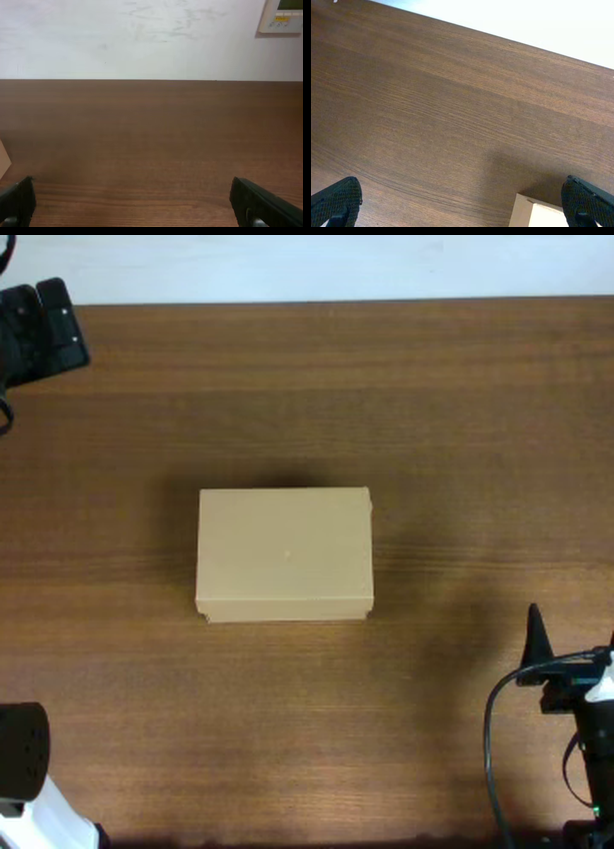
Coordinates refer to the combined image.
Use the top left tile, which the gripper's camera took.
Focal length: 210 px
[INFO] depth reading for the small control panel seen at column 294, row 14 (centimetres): 54.5
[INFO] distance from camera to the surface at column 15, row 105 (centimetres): 46.4
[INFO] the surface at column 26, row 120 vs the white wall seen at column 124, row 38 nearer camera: surface at column 26, row 120
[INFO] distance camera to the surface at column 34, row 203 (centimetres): 9.1
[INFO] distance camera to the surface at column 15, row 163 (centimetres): 31.4
